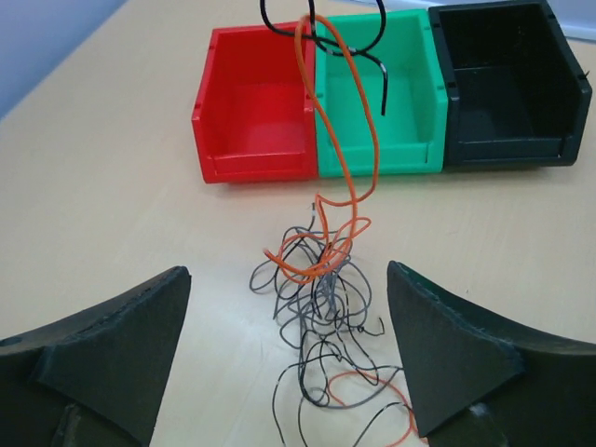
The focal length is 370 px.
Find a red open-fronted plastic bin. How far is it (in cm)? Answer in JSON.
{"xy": [253, 114], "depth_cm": 45.2}
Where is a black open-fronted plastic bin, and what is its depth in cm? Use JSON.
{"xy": [518, 86], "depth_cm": 41.9}
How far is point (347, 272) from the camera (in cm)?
34.5
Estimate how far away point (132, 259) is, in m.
0.380
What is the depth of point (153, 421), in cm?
11.3
